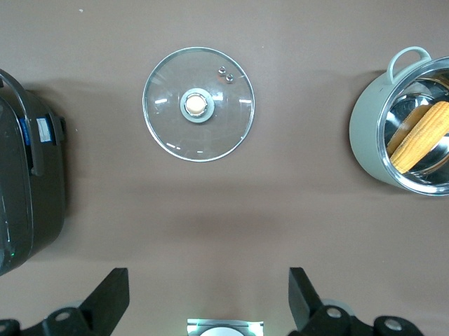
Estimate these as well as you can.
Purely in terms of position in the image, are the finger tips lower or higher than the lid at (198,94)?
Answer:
In the image, the finger tips appear lower than the lid at (198,94).
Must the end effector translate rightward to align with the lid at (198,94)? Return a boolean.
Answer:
False
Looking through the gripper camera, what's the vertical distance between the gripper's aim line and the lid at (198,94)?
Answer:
Approximately 0.180 meters up.
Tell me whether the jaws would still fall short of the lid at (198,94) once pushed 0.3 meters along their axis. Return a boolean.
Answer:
True
